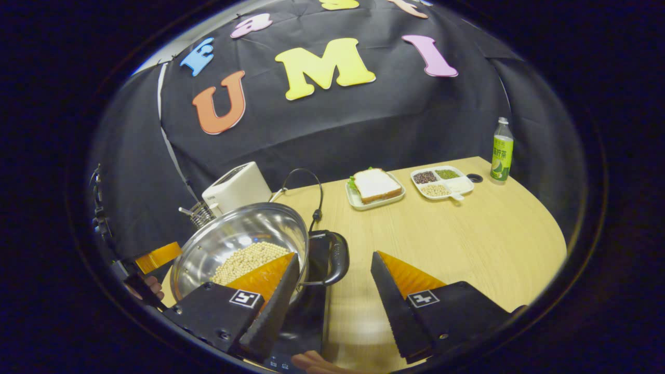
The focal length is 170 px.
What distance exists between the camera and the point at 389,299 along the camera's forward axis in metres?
0.082

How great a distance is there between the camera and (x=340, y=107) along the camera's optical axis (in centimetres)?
56.5

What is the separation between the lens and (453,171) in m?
0.416

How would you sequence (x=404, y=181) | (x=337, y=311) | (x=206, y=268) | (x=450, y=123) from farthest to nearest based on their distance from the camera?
(x=450, y=123)
(x=404, y=181)
(x=206, y=268)
(x=337, y=311)

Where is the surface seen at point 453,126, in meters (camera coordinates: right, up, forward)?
(0.519, 0.318, 0.539)

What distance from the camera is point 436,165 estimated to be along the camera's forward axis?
50.5cm

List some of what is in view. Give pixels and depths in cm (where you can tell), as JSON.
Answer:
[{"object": "pot", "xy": [244, 231], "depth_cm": 28.8}, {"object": "cooktop", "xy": [311, 311]}, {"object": "divided tray", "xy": [441, 182], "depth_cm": 38.5}, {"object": "green bottle", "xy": [501, 150]}, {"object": "sandwich plate", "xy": [375, 187], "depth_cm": 41.6}, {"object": "black cord", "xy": [317, 215]}]

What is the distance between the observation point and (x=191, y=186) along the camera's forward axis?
0.631m

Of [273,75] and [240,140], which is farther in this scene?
[240,140]

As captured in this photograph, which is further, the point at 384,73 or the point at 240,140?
the point at 240,140

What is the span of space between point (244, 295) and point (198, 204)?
0.616m

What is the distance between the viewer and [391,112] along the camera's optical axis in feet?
1.823

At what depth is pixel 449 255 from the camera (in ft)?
0.715

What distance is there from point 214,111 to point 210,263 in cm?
70.6

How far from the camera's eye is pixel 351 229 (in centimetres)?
35.6

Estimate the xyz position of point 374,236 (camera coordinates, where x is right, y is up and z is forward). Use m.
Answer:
(0.081, -0.105, 0.319)

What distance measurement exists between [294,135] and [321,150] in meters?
0.132

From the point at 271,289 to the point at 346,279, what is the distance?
0.646ft
